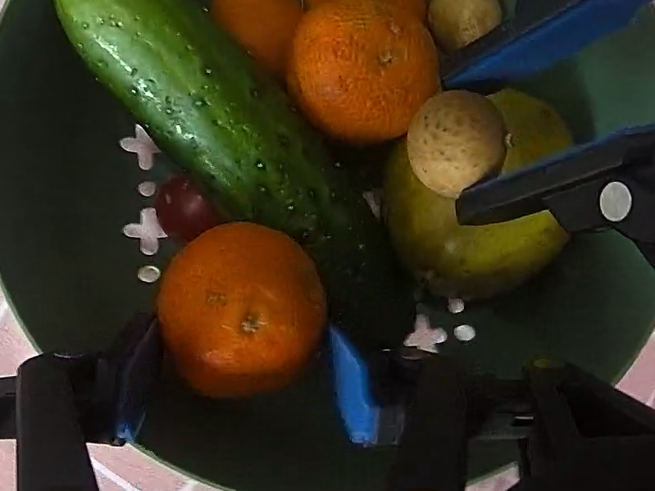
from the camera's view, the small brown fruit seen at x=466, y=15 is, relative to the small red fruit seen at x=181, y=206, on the right.
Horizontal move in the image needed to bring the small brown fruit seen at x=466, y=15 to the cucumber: left.
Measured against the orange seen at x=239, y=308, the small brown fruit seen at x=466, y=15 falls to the right in the image.
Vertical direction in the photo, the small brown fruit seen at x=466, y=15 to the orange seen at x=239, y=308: down.
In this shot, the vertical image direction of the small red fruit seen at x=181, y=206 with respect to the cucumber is down.
